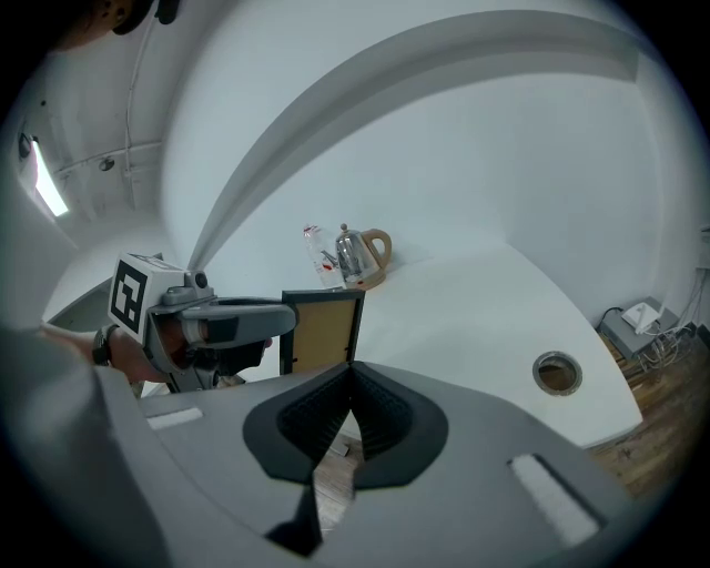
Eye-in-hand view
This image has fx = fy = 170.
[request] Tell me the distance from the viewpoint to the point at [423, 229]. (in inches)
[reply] About 22.3 in from the camera.
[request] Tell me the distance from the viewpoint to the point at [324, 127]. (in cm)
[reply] Somewhere near 54.1 cm.
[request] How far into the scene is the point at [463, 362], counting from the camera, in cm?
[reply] 19.3 cm from the camera.
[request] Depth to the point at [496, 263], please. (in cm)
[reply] Roughly 36.4 cm.
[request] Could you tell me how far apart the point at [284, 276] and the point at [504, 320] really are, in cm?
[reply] Somewhere around 106.5 cm.
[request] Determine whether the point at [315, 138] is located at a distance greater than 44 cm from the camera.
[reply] Yes
